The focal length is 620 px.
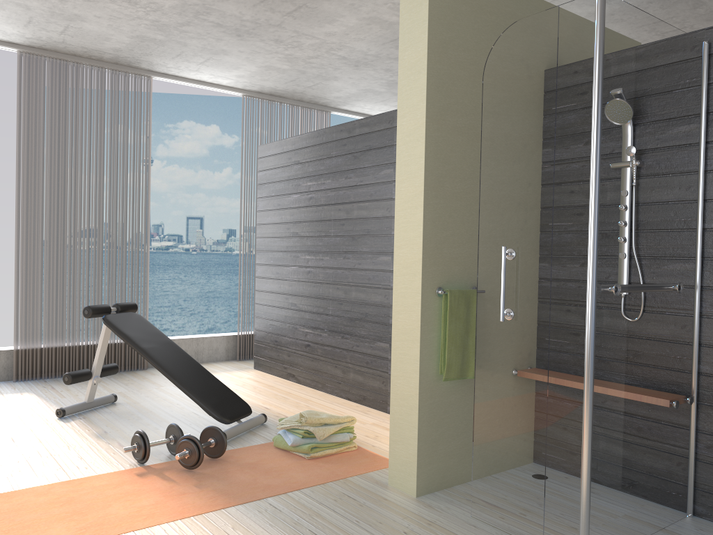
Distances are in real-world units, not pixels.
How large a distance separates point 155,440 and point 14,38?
3.45 m

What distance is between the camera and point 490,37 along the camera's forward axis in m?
3.08

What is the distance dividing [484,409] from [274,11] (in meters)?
3.06

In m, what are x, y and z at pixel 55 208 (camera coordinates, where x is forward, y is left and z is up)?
(5.26, 2.57, 0.50)

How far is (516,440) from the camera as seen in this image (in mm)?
2441

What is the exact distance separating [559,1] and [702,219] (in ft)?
6.44

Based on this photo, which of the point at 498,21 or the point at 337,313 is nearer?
the point at 498,21

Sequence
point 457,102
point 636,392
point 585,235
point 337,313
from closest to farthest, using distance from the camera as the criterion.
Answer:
point 585,235 < point 636,392 < point 457,102 < point 337,313

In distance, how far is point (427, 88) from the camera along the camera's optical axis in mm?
2824

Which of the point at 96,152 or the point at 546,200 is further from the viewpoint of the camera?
the point at 96,152

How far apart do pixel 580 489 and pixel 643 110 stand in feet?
4.69

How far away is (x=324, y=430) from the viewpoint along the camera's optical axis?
3.39 meters

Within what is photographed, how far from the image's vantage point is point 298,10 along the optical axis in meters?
4.19

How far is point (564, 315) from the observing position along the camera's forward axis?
89.5 inches

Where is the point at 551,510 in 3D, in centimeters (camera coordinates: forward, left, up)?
(231, -73, -91)

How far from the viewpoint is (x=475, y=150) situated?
9.95 feet

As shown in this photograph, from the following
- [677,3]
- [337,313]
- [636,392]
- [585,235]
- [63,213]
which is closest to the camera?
[585,235]

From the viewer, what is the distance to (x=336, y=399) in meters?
4.77

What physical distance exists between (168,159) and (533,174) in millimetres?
33971

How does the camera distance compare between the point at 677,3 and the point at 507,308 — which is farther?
the point at 677,3

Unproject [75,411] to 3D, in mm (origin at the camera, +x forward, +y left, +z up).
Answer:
(4146, 1886, -965)

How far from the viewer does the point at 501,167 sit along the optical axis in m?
2.51

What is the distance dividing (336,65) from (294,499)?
382 cm
